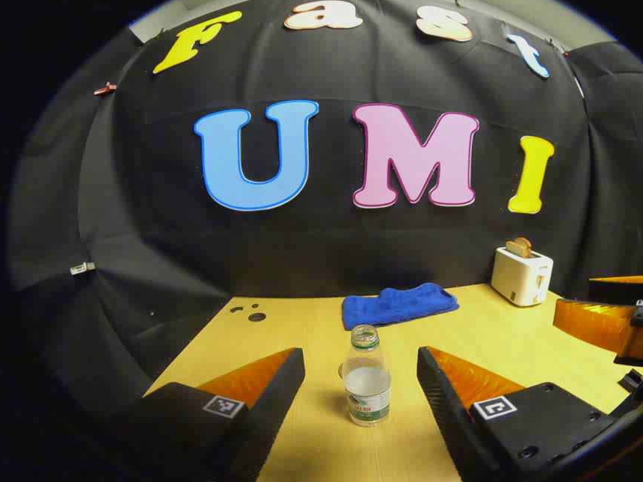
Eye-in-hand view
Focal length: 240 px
Q: Has the folded blue cloth at <399, 304> got more than 80 cm of space between it and the camera?
(A) No (B) Yes
A: A
Q: What is the distance between the camera and the white toaster at <522, 275>?
(A) 47.1 cm (B) 86.1 cm (C) 157.3 cm
A: A
Q: Tell me the distance between the camera and the spot at <259, 277>.
(A) 125.2 cm (B) 20.1 cm (C) 37.0 cm (D) 68.1 cm
A: D
Q: The white toaster at <522, 275> and the spot at <430, 375>: distance?
(A) 60.1 cm (B) 106.2 cm
A: A
Q: Need depth of the spot at <430, 375> from the camera.
(A) 33.2 cm (B) 10.5 cm (C) 5.9 cm (D) 18.7 cm
A: B
